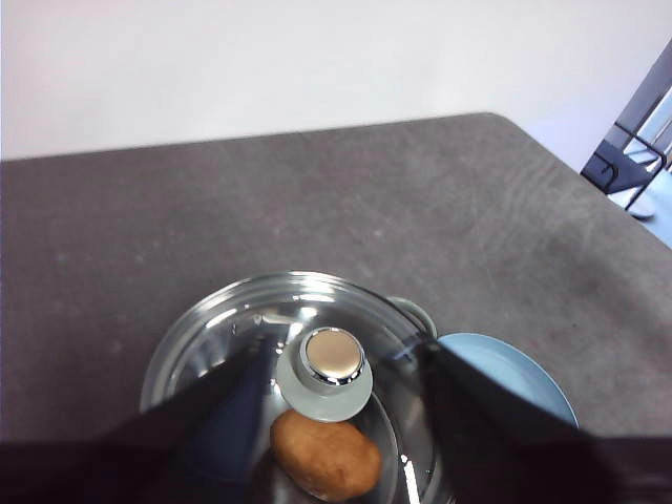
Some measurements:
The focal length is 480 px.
Question: If the items were numbered upward starting from the bottom of the picture, which of the orange-brown potato or the lid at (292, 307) gets the smaller number?
Answer: the orange-brown potato

Question: Suppose the lid were carried across to the other side of the gripper. Would the gripper then be to the left of it, as the camera sees it?
Answer: yes

